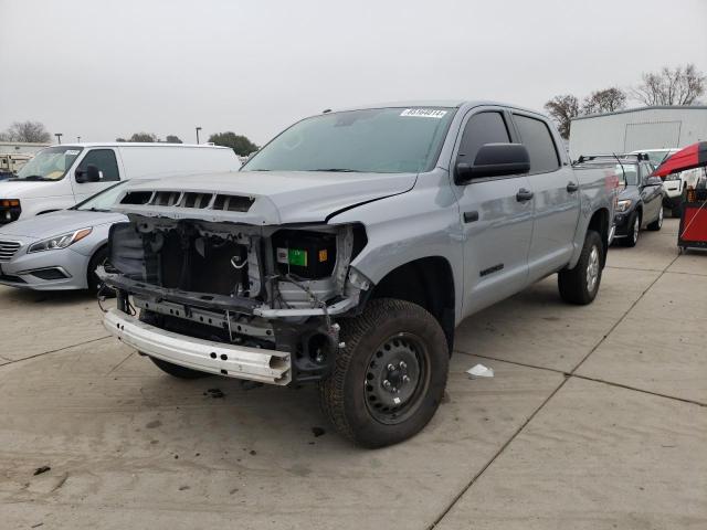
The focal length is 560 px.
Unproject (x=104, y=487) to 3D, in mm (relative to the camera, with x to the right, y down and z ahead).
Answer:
(-1274, 1138, 2867)

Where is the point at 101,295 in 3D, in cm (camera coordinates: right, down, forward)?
(-177, 21, 393)

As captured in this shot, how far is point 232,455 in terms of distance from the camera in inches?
124

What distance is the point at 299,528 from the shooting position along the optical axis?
8.26ft

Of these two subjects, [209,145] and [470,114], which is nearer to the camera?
[470,114]

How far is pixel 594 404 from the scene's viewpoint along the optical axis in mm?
3666

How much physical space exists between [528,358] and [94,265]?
493cm

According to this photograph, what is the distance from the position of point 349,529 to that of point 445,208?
1852mm

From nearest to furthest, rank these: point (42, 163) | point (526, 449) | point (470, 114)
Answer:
point (526, 449) → point (470, 114) → point (42, 163)

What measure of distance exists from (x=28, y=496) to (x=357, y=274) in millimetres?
1994

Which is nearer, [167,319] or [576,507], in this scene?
[576,507]

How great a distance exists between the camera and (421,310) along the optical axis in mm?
3158

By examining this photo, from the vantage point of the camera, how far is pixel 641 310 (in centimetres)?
588

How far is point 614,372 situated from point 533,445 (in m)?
1.40

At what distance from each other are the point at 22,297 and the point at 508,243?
602 cm

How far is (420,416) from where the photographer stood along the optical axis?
3281mm

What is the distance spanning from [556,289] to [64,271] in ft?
18.8

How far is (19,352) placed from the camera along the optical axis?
4953mm

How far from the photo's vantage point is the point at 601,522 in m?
2.50

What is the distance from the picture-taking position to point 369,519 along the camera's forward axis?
2.57 metres

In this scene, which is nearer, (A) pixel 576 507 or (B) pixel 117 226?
(A) pixel 576 507

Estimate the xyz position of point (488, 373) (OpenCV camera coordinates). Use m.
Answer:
(1.02, 0.82, 4.22)

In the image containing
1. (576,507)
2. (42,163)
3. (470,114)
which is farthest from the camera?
(42,163)
